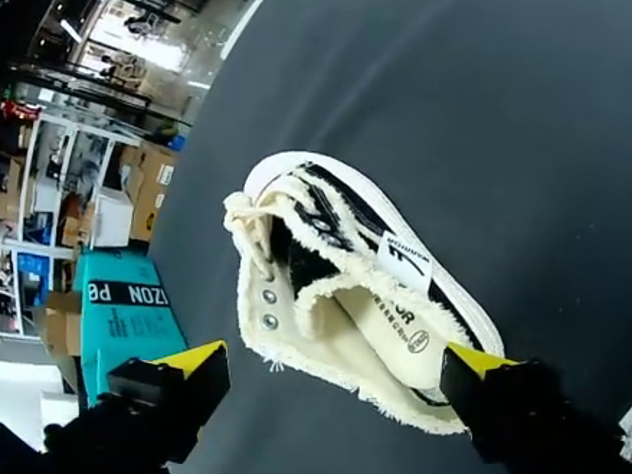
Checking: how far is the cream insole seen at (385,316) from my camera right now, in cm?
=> 19.4 cm
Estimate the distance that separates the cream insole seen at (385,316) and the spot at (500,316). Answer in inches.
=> 3.1 in
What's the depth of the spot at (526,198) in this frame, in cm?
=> 16.3 cm
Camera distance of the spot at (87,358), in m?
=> 0.536 m
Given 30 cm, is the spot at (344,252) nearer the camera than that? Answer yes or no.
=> yes
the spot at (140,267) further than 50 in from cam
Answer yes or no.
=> no
